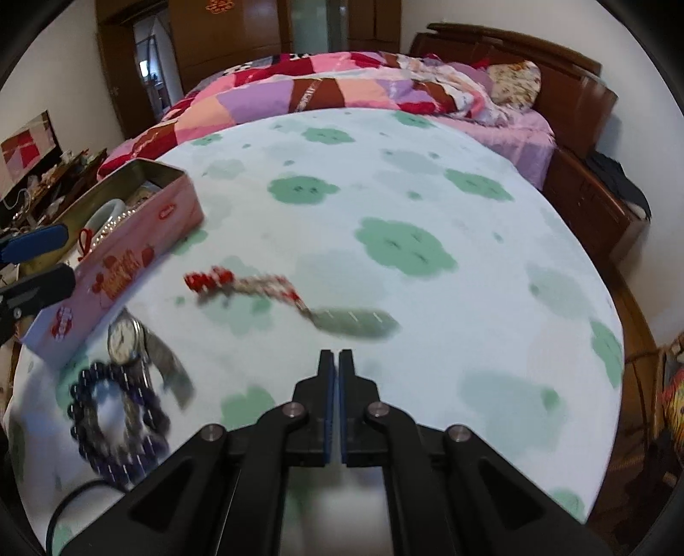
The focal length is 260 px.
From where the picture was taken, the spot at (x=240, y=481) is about 0.05 meters away.
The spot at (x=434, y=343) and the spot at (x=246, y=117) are 0.84 meters apart.
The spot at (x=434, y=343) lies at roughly 0.13 meters from the camera.
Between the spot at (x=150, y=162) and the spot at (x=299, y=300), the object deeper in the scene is the spot at (x=150, y=162).
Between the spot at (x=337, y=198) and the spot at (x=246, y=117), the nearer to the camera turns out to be the spot at (x=337, y=198).
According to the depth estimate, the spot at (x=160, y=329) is 0.14 meters from the camera.
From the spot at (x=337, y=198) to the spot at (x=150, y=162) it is 0.21 meters.
